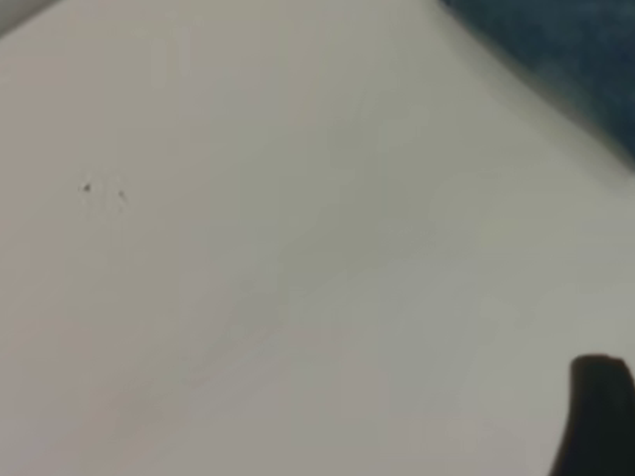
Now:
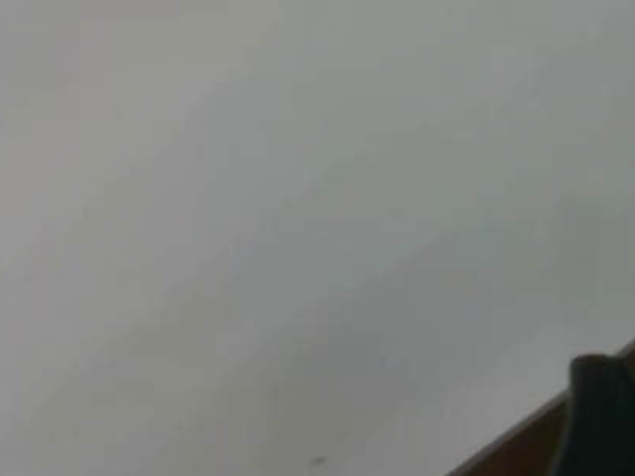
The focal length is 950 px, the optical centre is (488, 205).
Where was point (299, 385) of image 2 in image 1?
out of view
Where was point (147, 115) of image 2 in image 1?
[324, 401]
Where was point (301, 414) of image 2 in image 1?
out of view
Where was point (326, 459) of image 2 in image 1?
out of view
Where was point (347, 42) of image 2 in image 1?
[481, 327]
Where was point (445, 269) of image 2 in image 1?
out of view
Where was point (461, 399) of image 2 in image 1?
out of view
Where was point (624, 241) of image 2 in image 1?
out of view
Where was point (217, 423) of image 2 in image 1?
out of view
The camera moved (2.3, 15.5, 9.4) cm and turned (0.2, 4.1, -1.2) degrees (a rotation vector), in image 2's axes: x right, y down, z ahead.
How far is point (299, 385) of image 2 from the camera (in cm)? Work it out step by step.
In image 1: out of view, so can't triangulate
Depth ≈ 39.1 cm
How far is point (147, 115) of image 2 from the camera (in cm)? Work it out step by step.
In image 1: (324, 401)
Lens distortion: small
With the camera's turn undone = (324, 401) rotated by (-0.2, -4.1, 1.2) degrees = (249, 403)
Parallax in y = 403 - 115 = 288 px
Pixels from centre = 403 - 205 = 198 px
Depth = (focal length · move down - pixels from centre · move ahead) / parallax = (950 · 15.5 - 198 · 9.4) / 288 = (14725 - 1861.2) / 288 = 12863.8 / 288 = 44.7 cm
